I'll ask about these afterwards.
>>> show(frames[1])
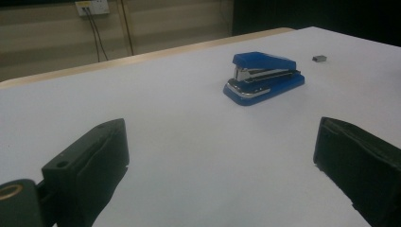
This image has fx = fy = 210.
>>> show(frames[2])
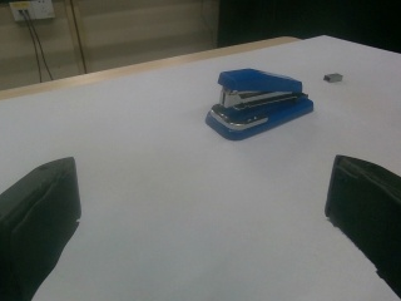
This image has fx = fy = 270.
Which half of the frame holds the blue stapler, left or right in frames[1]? Right.
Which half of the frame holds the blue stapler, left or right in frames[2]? Right.
